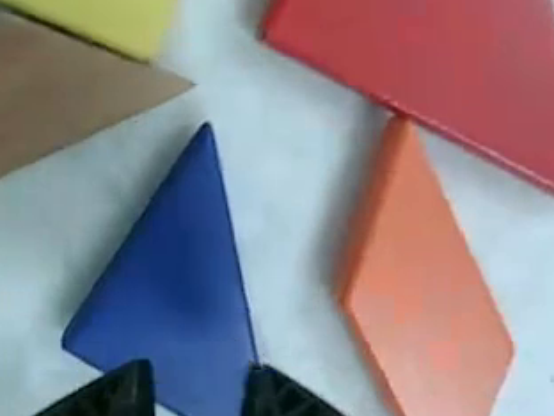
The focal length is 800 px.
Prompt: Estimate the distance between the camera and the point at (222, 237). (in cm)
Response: 14.6cm.

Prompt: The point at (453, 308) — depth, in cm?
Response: 15.3cm.

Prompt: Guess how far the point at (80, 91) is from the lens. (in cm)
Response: 13.3cm.

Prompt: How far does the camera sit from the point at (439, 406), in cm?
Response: 15.5cm.

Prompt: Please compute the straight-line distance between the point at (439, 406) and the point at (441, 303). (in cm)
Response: 2.0cm.

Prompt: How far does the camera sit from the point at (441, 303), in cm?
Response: 15.2cm.

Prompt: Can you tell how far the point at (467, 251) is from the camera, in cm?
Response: 15.2cm.

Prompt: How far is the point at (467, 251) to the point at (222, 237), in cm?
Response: 4.4cm.

